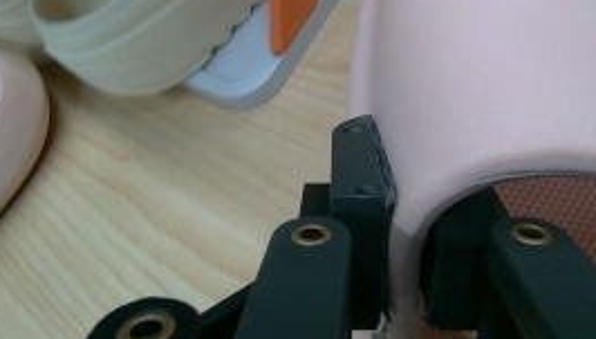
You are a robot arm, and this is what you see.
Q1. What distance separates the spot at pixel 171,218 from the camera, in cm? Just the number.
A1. 24.3

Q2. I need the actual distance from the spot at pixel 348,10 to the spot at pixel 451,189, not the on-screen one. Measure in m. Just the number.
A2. 0.199

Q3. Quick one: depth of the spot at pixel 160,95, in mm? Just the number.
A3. 281

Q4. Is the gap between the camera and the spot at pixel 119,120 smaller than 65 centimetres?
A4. Yes

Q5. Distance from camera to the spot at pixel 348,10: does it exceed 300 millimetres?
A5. No

